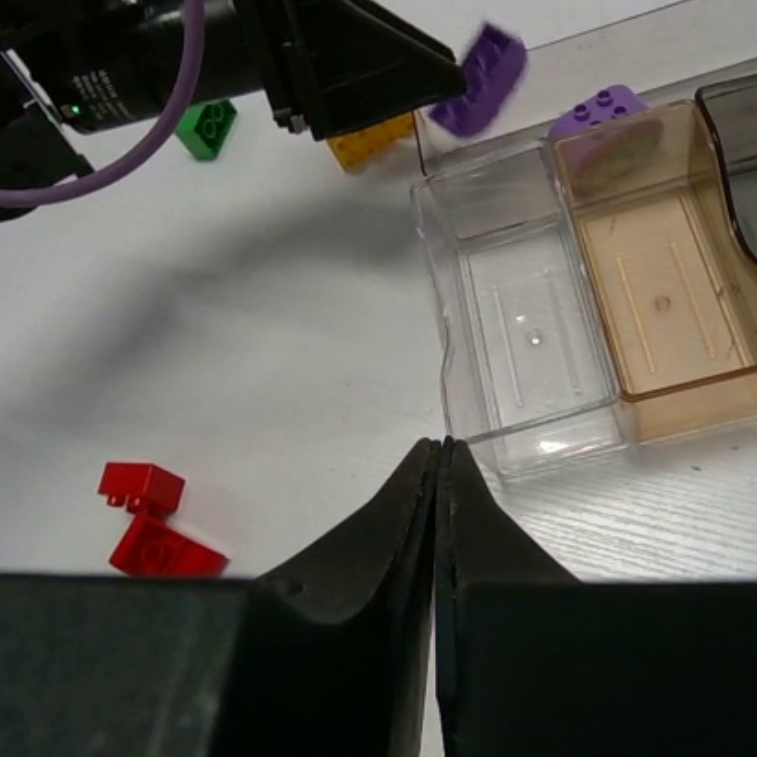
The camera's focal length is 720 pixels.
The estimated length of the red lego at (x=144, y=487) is 0.043 metres.
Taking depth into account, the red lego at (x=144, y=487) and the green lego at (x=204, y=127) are 0.281 metres apart.
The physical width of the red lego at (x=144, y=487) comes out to 0.029 metres.
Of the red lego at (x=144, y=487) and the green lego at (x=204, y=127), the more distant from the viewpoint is the green lego.
